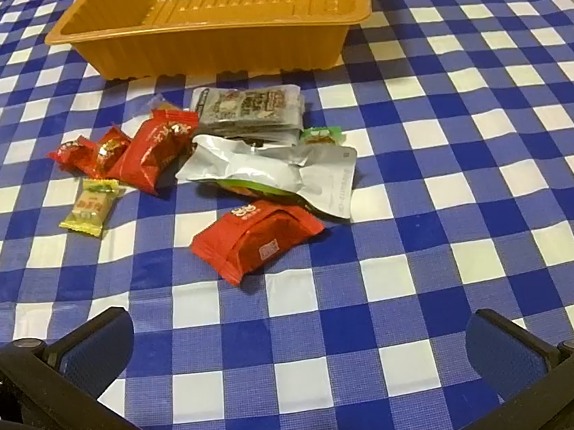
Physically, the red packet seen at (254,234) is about 0.064 m in length.
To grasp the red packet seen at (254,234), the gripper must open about 0.036 m.
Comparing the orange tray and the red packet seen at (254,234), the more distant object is the orange tray.
